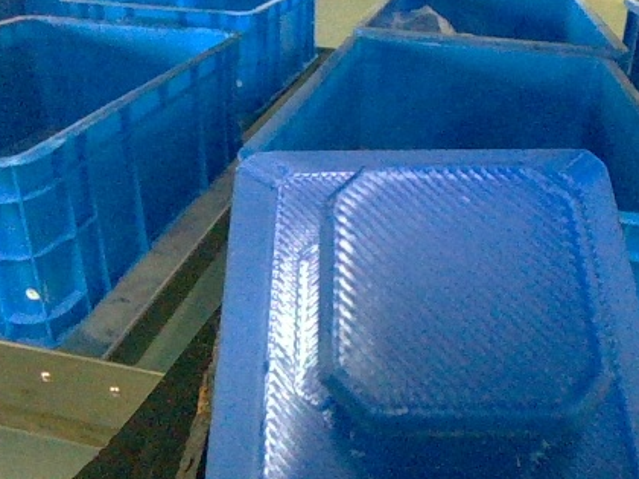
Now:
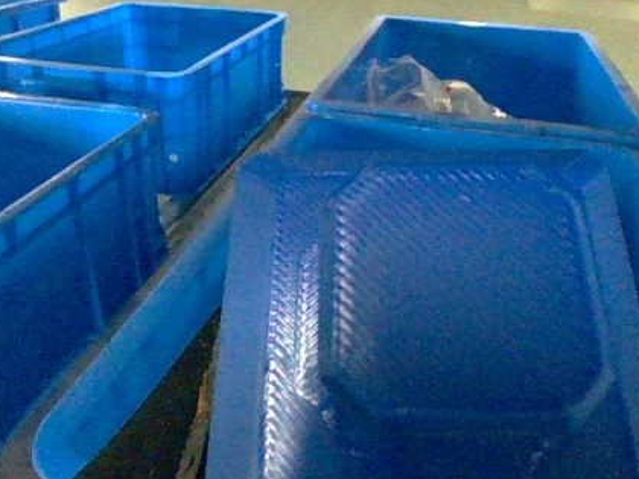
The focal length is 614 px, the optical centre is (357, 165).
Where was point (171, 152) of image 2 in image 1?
[236, 78]
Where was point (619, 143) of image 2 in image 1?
[594, 55]
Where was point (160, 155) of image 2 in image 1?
[228, 79]
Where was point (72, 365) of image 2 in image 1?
[188, 208]
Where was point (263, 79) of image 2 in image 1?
[301, 34]
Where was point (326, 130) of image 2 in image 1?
[369, 47]
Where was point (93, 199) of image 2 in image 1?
[202, 87]
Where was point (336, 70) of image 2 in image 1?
[371, 11]
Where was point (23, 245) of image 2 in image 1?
[166, 105]
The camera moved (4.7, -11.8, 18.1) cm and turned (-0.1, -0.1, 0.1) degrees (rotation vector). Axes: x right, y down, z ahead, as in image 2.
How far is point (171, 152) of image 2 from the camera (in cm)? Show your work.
In image 1: (236, 78)
Lens distortion: small
With the camera's turn undone = (236, 78) rotated by (0.1, 0.1, -0.1) degrees = (237, 77)
Parallax in y = 77 - 152 = -75 px
Pixels from centre = 77 - 165 = -88 px
Depth = (focal length * move down - pixels from centre * move ahead) / parallax = (614 * (-11.8) - (-88) * 18.1) / (-75) = (-7245.2 - (-1592.8)) / (-75) = -5652.4 / (-75) = 75.4 cm
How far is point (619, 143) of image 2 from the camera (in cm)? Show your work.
In image 1: (594, 55)
Lens distortion: small
With the camera's turn undone = (594, 55) rotated by (0.1, 0.1, -0.1) degrees = (595, 53)
Parallax in y = 53 - 143 = -90 px
Pixels from centre = 53 - 165 = -112 px
Depth = (focal length * move down - pixels from centre * move ahead) / parallax = (614 * (-11.8) - (-112) * 18.1) / (-90) = (-7245.2 - (-2027.2)) / (-90) = -5218 / (-90) = 58.0 cm
